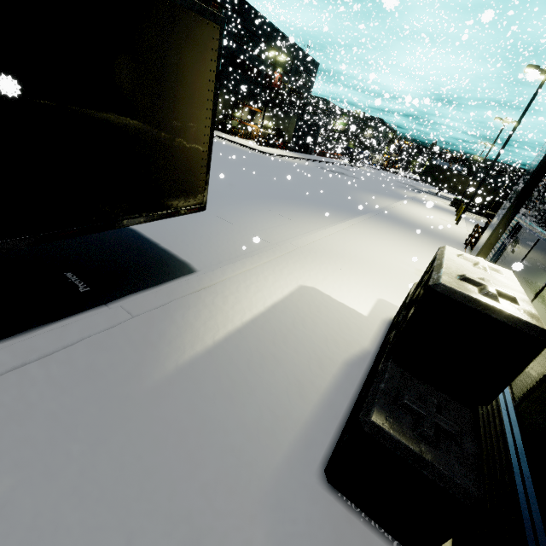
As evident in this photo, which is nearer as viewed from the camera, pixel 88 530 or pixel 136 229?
pixel 88 530

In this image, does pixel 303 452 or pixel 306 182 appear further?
pixel 306 182

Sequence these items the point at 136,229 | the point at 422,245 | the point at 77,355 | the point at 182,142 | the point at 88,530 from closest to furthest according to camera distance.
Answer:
1. the point at 88,530
2. the point at 77,355
3. the point at 182,142
4. the point at 136,229
5. the point at 422,245

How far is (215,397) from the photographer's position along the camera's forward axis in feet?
10.2

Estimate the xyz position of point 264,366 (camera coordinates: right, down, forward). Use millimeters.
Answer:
(-122, 1269, 3709)

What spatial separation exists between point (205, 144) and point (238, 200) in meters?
7.19

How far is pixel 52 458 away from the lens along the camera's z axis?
2.26 meters

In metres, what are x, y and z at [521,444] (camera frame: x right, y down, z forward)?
(2.23, 1.54, 2.45)

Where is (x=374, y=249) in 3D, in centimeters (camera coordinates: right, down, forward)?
(358, -83, 966)

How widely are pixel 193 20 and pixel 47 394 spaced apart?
453 cm

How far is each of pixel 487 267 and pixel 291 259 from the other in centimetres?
419

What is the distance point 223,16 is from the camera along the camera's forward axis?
3.64 metres

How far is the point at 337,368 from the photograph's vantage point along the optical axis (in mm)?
4027

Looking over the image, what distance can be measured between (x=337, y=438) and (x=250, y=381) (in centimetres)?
118

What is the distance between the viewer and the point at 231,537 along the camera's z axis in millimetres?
2135

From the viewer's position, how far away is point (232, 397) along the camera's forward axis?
318cm

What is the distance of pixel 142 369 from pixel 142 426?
0.69 m

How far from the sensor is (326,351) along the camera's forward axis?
429 cm

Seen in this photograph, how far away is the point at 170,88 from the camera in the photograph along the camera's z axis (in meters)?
3.52

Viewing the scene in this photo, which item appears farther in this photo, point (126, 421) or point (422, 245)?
point (422, 245)

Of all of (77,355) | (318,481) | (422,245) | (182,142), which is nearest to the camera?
(318,481)

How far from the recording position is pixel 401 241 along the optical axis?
11.8 metres

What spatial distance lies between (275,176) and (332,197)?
4477mm
